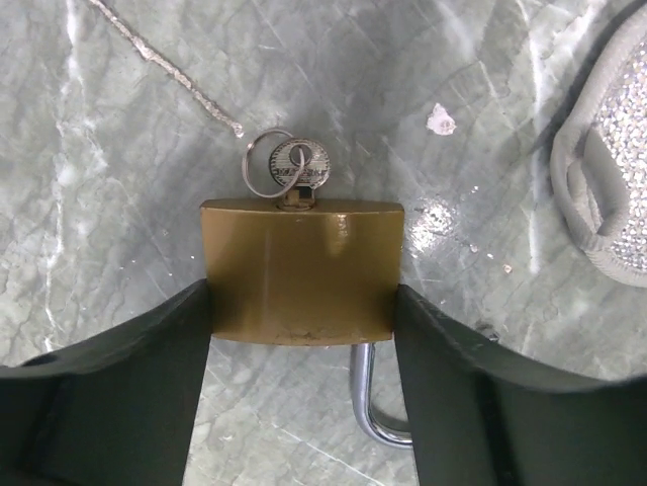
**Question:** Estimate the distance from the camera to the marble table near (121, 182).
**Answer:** approximately 139 mm

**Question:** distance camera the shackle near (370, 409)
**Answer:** approximately 173 mm

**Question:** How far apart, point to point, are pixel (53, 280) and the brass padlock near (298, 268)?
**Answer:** approximately 100 mm

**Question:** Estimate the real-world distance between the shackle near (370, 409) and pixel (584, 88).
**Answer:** approximately 144 mm

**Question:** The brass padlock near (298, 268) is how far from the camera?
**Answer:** approximately 131 mm

